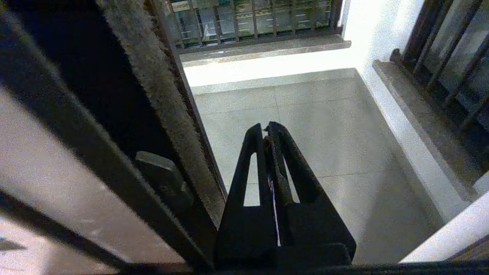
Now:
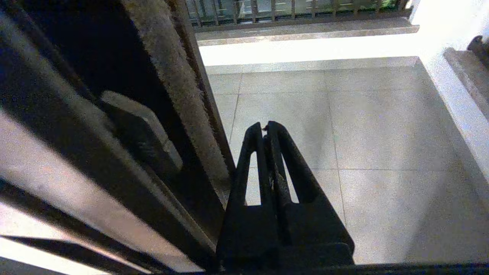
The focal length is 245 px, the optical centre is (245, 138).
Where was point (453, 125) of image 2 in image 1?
[388, 129]
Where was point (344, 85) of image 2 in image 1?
[291, 99]
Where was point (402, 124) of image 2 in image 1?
[345, 131]
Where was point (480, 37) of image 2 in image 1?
[398, 50]
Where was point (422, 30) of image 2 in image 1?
[353, 45]
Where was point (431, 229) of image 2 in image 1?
[375, 227]
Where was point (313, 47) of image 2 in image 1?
[261, 65]
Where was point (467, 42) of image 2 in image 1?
[389, 55]
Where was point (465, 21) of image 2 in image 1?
[385, 36]
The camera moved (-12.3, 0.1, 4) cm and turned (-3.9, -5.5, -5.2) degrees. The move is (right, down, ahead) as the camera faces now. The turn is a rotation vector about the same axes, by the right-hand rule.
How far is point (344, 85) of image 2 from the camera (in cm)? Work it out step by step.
In image 1: (291, 99)
Lens distortion: small
Corrected for the turn = (291, 99) rotated by (3.9, 5.5, 5.2) degrees = (321, 86)
Disparity in x = 321 − 344 = -23 px
Pixels from centre = 321 − 245 = 76 px
Depth = (focal length × move right − pixels from centre × move ahead) / disparity = (245 × (-12.3) − 76 × 4) / (-23) = (-3013.5 − 304) / (-23) = -3317.5 / (-23) = 144.2 cm
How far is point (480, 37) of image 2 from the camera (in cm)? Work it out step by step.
In image 1: (398, 50)
Lens distortion: too large to triangulate
Depth ≈ 108.6 cm
